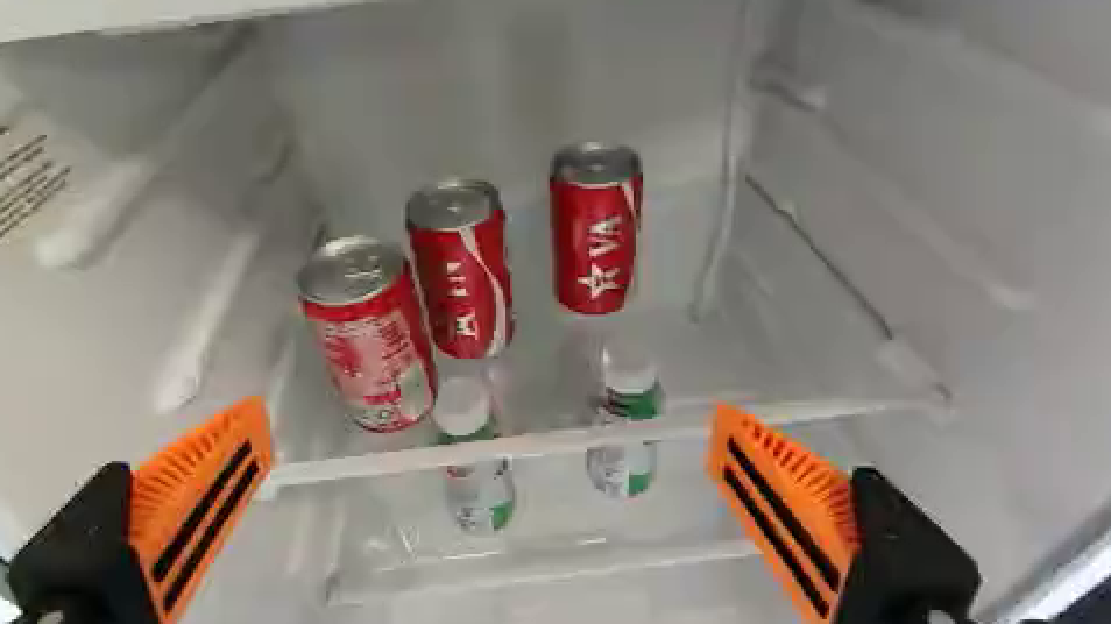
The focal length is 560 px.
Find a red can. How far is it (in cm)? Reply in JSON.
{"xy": [457, 220], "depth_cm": 30.6}
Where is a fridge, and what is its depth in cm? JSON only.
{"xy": [944, 31], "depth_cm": 27.3}
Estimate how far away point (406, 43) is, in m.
0.429
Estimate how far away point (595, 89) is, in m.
0.461
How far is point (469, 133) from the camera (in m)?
0.478
